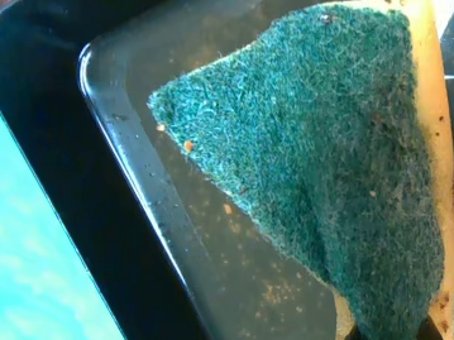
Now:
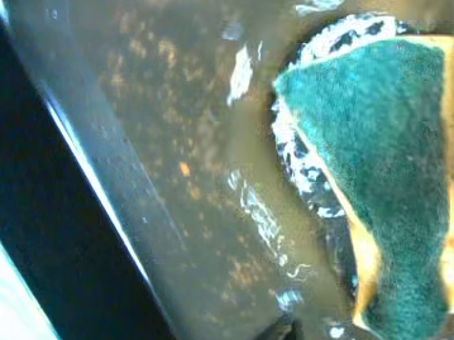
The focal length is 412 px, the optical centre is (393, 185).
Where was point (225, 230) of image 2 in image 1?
[261, 258]
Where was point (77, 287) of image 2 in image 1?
[140, 309]
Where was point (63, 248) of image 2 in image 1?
[129, 276]
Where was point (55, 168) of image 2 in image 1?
[119, 210]
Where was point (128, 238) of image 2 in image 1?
[175, 266]
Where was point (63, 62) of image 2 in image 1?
[128, 123]
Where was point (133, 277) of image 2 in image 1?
[180, 299]
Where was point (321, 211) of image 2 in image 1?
hidden
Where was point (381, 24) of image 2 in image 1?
hidden
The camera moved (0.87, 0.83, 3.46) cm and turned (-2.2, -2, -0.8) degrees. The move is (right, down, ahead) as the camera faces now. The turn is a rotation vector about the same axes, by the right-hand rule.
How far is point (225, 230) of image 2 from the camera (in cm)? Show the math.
Match in image 1: (261, 258)
Lens distortion: small
Without the rotation = (261, 258) rotated by (2.2, 2, 0.8) degrees = (277, 239)
Disparity in x = 277 − 225 = 52 px
Pixels from centre = 277 − 393 = -116 px
Depth = (focal length × move right − pixels from centre × move ahead) ÷ disparity = (412 × 0.87 − (-116) × 3.46) ÷ 52 = (358.44 − (-401.36)) ÷ 52 = 759.8 ÷ 52 = 14.6 cm
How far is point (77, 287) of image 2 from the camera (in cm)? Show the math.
Match in image 1: (140, 309)
Lens distortion: small
Without the rotation = (140, 309) rotated by (2.2, 2, 0.8) degrees = (160, 286)
Disparity in x = 160 − 77 = 83 px
Pixels from centre = 160 − 393 = -233 px
Depth = (focal length × move right − pixels from centre × move ahead) ÷ disparity = (412 × 0.87 − (-233) × 3.46) ÷ 83 = (358.44 − (-806.18)) ÷ 83 = 1164.62 ÷ 83 = 14.0 cm
